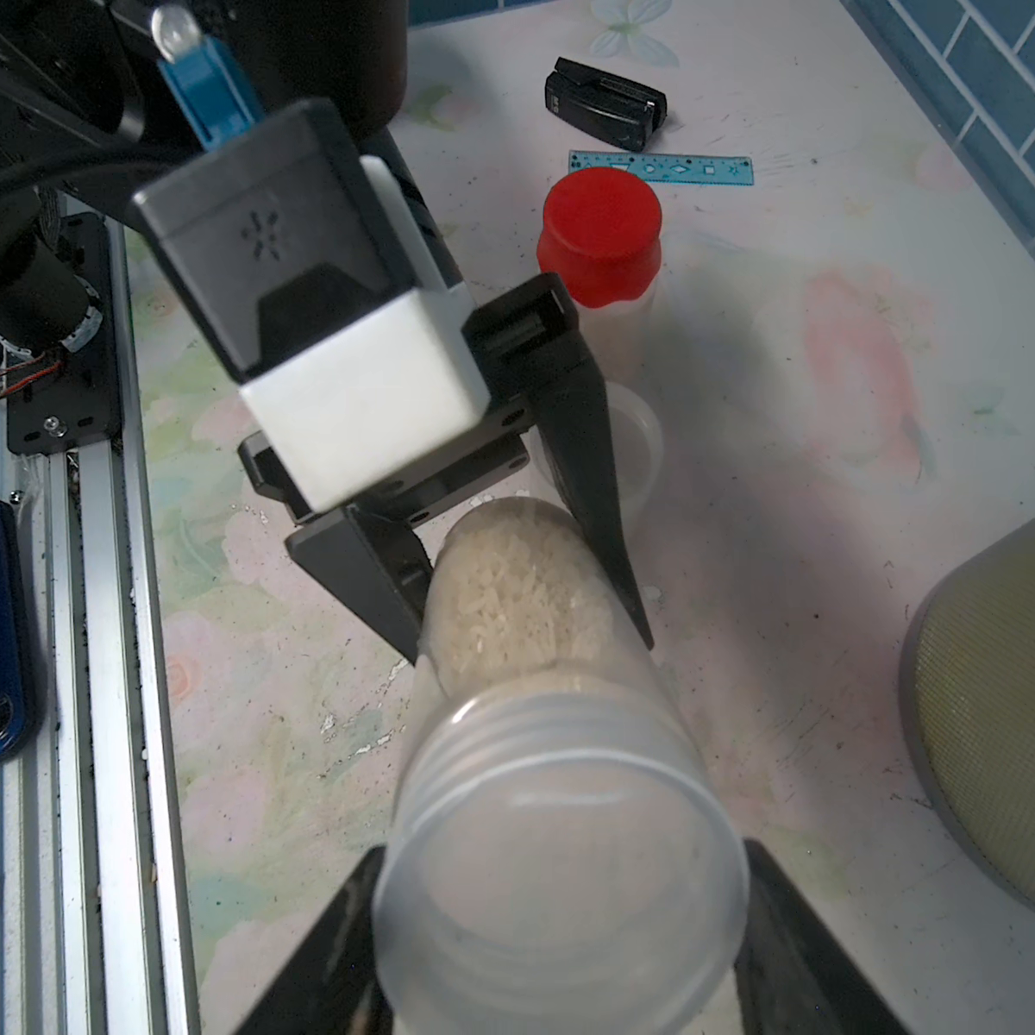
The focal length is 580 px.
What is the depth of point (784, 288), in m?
0.478
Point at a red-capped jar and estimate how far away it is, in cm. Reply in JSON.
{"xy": [600, 232], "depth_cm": 31.9}
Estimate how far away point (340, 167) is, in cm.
7.7
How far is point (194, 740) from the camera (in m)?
0.350
